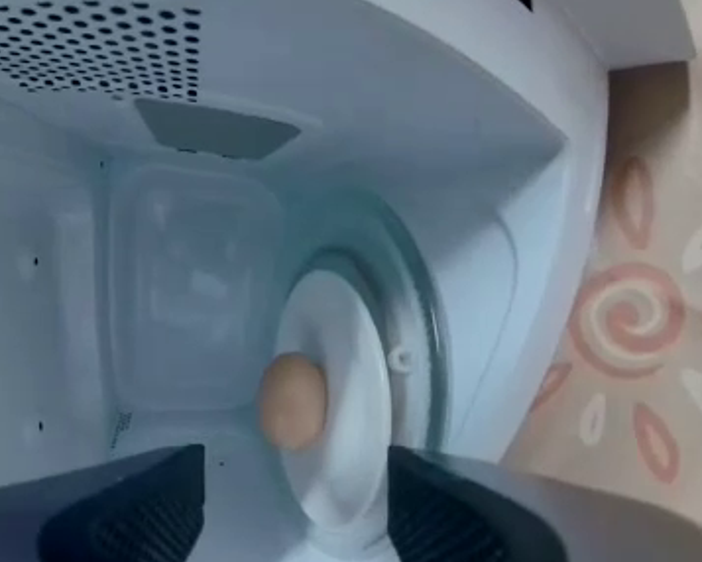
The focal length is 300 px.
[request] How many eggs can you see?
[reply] There is one egg.
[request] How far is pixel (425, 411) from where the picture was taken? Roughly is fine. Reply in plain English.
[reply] Along the camera's viewing axis, pixel (425, 411) is 13 centimeters out.
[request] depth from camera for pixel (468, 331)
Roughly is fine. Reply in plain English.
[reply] The z-distance from the camera to pixel (468, 331) is 12 centimeters.
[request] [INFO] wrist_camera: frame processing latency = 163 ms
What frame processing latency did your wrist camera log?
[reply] 163 ms
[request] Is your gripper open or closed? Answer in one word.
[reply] Open
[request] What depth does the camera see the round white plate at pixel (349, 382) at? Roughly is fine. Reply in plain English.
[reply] The range from the camera to the round white plate at pixel (349, 382) is 15 centimeters.
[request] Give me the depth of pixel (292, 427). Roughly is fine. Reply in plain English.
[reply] From the look of it, pixel (292, 427) is 16 centimeters from the camera.
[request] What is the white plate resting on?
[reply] The white plate is on a round glass turntable.
